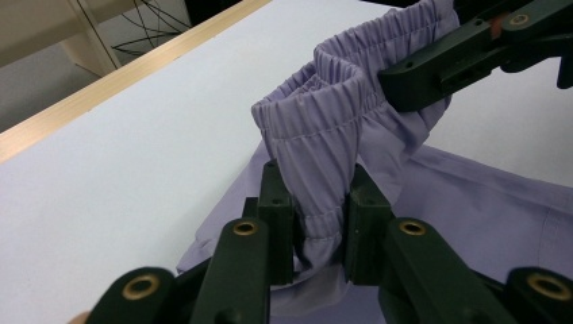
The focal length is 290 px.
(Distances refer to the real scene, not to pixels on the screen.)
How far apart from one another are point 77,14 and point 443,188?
1677 mm

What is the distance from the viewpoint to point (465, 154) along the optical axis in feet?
0.814

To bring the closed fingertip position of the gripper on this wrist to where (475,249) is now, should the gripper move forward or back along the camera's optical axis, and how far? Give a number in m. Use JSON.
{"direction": "forward", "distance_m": 0.078}

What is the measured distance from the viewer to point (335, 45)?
4.12 inches

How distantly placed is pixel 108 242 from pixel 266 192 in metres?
0.196

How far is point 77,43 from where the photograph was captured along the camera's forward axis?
1.578 meters

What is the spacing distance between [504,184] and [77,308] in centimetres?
31.3

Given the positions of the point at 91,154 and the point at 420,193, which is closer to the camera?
the point at 420,193

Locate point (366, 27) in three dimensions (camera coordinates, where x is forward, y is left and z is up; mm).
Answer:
(117, -33, 54)

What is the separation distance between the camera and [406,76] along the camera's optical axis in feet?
0.380

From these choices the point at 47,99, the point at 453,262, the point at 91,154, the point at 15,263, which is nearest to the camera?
the point at 453,262

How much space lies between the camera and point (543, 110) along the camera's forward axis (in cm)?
27.5

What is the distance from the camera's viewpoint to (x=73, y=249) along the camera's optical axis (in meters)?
0.221

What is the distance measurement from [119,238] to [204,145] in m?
0.108

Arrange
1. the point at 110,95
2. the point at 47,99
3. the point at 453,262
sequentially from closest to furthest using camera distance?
1. the point at 453,262
2. the point at 110,95
3. the point at 47,99

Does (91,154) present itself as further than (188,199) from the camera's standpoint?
Yes

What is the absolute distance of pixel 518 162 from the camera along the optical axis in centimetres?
23.8

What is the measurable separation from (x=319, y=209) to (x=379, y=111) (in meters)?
0.070

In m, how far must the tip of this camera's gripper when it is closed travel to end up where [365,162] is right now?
0.027

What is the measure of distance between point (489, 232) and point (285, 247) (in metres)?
0.184

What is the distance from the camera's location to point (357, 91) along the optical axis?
75 mm

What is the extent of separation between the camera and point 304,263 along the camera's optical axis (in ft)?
0.286

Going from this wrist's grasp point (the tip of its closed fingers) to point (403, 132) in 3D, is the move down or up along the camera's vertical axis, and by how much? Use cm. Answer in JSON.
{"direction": "up", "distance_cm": 2.1}

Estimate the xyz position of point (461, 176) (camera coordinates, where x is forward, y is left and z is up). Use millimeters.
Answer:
(228, -137, -11)

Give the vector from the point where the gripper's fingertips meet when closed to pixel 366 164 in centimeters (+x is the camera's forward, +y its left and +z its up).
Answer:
(1.1, -2.5, 0.7)

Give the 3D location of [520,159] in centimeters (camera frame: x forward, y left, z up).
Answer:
(23.9, -19.4, 0.2)
